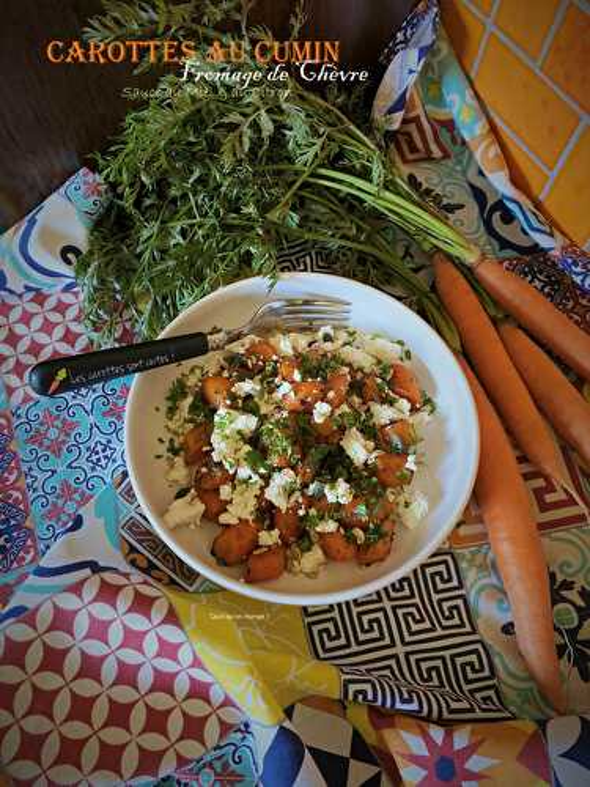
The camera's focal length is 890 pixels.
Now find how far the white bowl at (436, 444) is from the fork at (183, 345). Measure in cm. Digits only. 16.4
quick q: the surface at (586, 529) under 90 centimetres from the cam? Yes.
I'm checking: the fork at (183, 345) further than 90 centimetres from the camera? No.
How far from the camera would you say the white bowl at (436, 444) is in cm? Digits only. 54.4
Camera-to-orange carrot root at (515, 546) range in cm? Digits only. 52.4
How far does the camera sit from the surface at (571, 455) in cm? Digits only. 57.8
